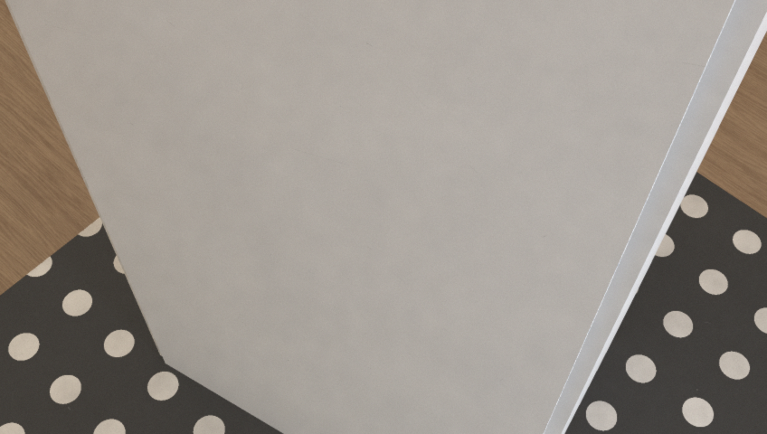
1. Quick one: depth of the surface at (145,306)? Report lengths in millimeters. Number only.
698
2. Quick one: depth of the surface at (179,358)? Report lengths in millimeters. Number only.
754
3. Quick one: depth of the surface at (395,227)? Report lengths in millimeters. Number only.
411
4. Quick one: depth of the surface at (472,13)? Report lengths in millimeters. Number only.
287
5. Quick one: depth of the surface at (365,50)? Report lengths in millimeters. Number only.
328
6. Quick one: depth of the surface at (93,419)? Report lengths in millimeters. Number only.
763
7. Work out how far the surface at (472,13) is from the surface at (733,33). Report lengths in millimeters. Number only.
75
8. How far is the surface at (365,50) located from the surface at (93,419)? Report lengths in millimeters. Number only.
532
